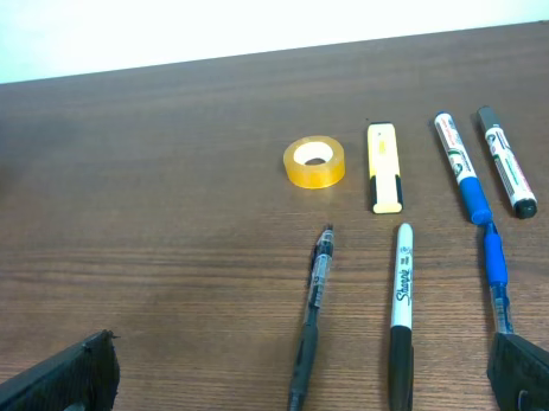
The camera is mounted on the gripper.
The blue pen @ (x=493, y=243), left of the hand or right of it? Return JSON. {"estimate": "right"}
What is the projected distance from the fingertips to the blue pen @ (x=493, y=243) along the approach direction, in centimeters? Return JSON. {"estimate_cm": 15.6}
